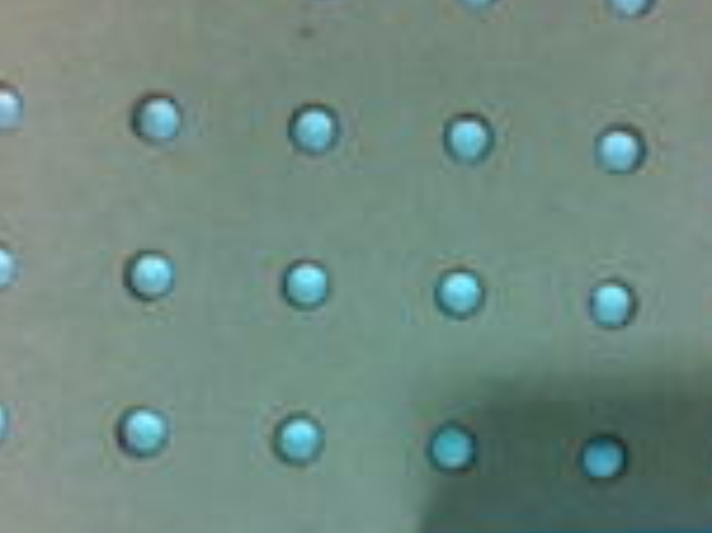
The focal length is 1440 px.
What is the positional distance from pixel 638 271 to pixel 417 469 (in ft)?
0.158

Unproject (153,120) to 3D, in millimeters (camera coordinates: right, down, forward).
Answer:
(-33, -23, 236)

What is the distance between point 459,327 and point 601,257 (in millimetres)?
26

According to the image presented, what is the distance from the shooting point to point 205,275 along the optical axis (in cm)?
23.2

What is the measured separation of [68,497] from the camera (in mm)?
229

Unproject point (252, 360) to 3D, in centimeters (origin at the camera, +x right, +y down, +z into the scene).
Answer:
(-1.7, 1.5, 23.1)

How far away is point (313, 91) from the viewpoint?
23.4 centimetres

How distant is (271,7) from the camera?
0.235m

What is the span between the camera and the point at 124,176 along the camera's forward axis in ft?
0.765

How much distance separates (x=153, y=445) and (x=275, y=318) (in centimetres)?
2.8

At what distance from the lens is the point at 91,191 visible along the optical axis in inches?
9.17

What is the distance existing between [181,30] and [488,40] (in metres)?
0.049

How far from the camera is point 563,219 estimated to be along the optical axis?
0.233m

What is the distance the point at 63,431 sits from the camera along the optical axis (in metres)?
0.230

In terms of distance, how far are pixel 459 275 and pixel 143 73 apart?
60mm

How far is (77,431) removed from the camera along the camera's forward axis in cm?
23.0

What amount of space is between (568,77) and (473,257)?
0.033m

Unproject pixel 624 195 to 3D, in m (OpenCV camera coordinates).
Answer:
(0.043, -0.011, 0.234)
